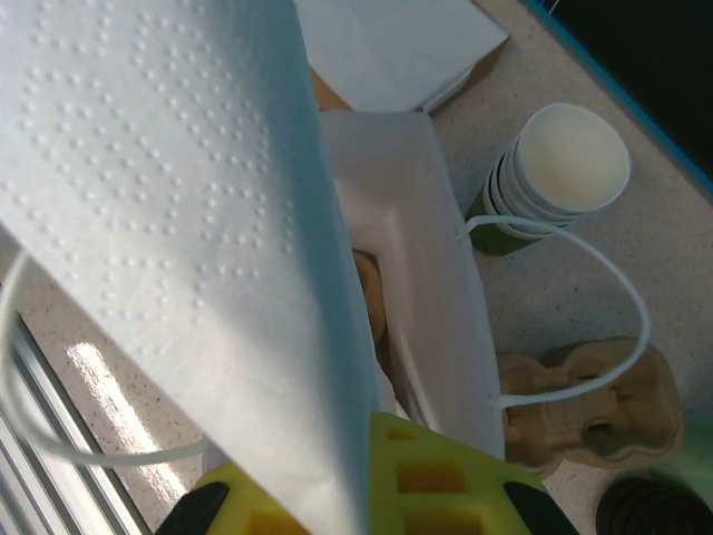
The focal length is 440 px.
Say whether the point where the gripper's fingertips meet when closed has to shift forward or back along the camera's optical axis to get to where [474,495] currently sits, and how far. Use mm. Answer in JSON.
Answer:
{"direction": "back", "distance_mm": 35}

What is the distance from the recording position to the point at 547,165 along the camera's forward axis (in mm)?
337

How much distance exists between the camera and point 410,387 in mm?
330

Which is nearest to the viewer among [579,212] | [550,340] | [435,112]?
[579,212]

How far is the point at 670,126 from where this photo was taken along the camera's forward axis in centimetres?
55.6

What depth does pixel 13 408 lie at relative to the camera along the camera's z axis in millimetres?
397

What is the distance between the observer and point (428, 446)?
0.238 feet

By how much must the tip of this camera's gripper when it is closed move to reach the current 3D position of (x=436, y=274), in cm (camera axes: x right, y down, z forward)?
(4.3, -3.3, 15.5)

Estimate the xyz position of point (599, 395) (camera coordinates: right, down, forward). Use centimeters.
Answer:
(22.7, 11.6, 40.7)

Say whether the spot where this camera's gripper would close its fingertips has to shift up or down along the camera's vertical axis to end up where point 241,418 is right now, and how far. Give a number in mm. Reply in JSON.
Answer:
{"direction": "up", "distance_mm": 17}

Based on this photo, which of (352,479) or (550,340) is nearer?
(352,479)

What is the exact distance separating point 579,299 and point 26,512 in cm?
57.5

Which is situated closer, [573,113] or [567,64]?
[573,113]

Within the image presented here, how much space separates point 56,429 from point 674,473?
22.91 inches

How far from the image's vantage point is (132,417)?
1.336ft

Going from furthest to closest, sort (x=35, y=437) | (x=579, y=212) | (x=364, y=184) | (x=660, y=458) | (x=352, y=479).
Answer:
(x=35, y=437) → (x=660, y=458) → (x=579, y=212) → (x=364, y=184) → (x=352, y=479)

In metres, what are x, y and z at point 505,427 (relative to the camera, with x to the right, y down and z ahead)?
(0.135, 0.142, 0.398)

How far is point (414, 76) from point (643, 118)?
12.69 inches

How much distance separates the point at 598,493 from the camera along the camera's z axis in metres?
0.431

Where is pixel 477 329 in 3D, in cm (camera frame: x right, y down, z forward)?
(5.4, 2.6, 19.8)

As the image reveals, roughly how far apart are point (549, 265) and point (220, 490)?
0.490 meters

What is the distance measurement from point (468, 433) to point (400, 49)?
1.360 feet

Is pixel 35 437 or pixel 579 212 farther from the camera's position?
pixel 35 437

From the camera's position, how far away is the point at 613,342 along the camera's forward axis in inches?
14.96

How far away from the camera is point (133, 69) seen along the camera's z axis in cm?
4.6

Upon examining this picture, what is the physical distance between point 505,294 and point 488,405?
30.6 cm

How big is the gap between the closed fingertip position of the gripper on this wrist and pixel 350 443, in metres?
0.039
